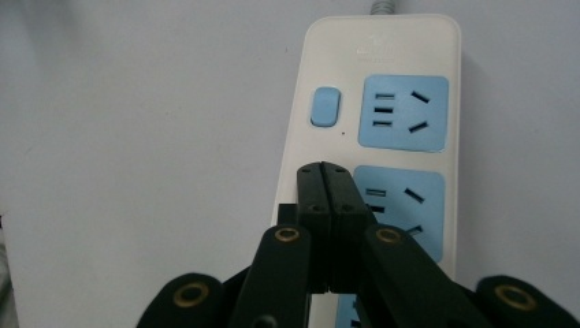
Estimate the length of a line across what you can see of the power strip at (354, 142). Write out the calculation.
Real size ≈ 6.9 cm
Edge pixels: (287, 141), (458, 146)
Size in the image = √((458 - 287)² + (146 - 141)²) = 171 px
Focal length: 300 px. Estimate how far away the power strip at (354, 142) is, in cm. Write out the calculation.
Depth = focal length · real size / size in the image = 300 · 6.9 / 171 = 12.1 cm
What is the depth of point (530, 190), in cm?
13.0
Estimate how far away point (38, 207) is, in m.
0.192
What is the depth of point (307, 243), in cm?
6.4
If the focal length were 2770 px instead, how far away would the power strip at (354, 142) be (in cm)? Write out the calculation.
Depth = focal length · real size / size in the image = 2770 · 6.9 / 171 = 111.8 cm
